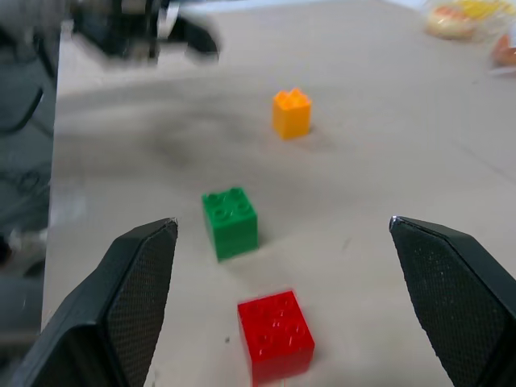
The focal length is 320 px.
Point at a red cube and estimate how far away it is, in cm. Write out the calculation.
Position in the image: (274, 334)
Endpoints: (246, 345), (308, 328)
Apparent size = √((308 − 246)² + (345 − 328)²) = 64 px
Actual size ≈ 2.9 cm
Depth = focal length × actual size / apparent size = 320 × 2.9 / 64 = 14.5 cm
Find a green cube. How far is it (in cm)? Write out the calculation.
Position in the image: (231, 222)
Endpoints: (223, 191), (241, 253)
Apparent size = √((241 − 223)² + (253 − 191)²) = 65 px
Actual size ≈ 4.3 cm
Depth = focal length × actual size / apparent size = 320 × 4.3 / 65 = 21.2 cm
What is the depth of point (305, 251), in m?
0.22
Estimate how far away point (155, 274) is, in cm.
7.9
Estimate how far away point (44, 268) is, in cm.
22.6
